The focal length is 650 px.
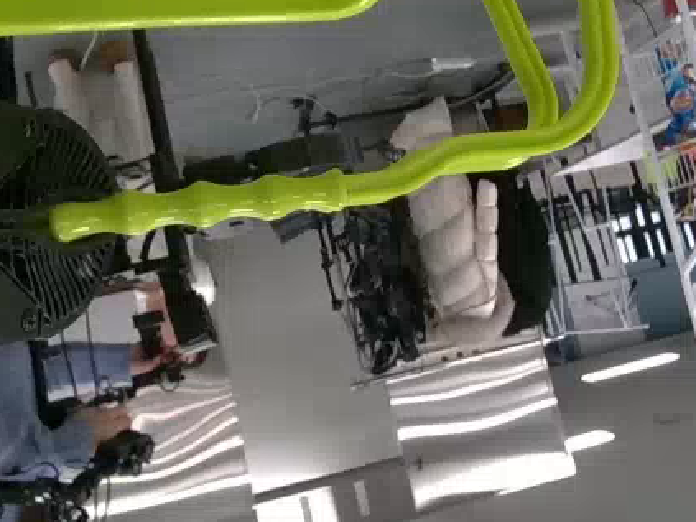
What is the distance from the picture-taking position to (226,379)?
3803mm

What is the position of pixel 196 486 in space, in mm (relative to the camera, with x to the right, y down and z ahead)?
(-873, 1295, 3742)

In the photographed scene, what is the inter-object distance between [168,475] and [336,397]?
1.29m

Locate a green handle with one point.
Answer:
[282, 196]

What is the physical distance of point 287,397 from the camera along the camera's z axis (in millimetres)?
4549

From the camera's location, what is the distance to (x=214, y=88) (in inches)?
118.38

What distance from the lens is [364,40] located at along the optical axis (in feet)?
9.47

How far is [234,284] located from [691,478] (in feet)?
10.87

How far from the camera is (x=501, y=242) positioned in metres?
3.56

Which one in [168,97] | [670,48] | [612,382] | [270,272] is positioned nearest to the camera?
[670,48]

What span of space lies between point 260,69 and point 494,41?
3.945ft

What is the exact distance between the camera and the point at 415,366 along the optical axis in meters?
3.87

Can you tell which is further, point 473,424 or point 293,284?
point 293,284

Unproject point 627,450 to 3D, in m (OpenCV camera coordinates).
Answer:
(2.173, 1.471, 5.236)

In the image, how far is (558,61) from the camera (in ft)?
11.99

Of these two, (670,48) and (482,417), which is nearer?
(670,48)

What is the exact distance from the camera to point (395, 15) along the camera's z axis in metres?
2.71

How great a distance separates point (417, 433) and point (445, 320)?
75.5cm
